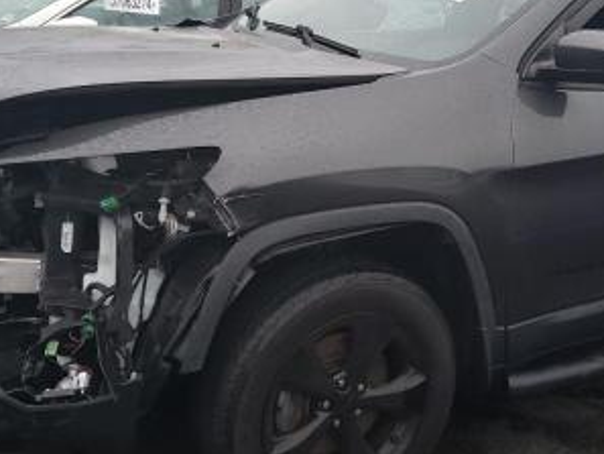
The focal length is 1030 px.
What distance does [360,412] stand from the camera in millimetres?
2964

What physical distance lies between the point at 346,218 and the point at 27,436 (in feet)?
3.11

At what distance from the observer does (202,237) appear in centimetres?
261

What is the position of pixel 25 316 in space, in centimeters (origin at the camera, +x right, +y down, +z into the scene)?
(-70, 23, 271)

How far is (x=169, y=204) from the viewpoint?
2.58 m

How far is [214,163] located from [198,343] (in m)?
0.44

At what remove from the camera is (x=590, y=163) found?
3.09 m

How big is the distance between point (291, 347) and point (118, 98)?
0.78 meters

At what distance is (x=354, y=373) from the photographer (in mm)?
2897

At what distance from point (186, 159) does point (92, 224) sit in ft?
0.99

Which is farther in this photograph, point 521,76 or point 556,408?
point 556,408

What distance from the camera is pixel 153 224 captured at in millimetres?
2589

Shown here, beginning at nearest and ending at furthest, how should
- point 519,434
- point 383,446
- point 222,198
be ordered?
point 222,198, point 383,446, point 519,434

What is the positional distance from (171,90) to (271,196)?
14.4 inches

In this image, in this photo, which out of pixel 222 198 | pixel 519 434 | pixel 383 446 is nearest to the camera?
pixel 222 198

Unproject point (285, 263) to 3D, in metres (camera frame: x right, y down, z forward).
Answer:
(-0.04, 0.10, 2.80)

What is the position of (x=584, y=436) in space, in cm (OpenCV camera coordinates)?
(101, 75, 364)

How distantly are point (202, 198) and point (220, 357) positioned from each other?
439mm

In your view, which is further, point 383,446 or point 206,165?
point 383,446

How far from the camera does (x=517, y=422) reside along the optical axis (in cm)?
373

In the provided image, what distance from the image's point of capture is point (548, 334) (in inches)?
125

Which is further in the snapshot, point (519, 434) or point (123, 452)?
point (519, 434)

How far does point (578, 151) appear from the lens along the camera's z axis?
3.07 m
